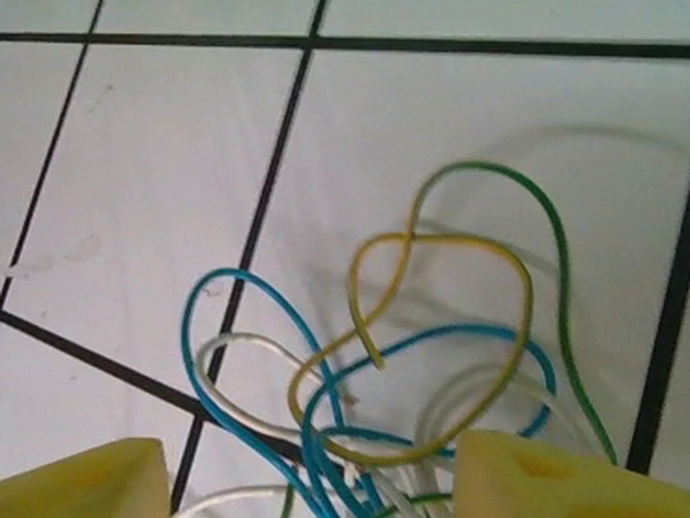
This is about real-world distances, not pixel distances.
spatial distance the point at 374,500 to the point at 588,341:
0.053 m
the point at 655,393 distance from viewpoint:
0.136 m
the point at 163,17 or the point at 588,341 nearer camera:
the point at 588,341
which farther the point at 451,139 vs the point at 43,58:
the point at 43,58
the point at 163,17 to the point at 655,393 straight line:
0.178 m
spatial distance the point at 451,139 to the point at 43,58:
0.171 m
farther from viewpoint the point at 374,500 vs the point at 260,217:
the point at 260,217
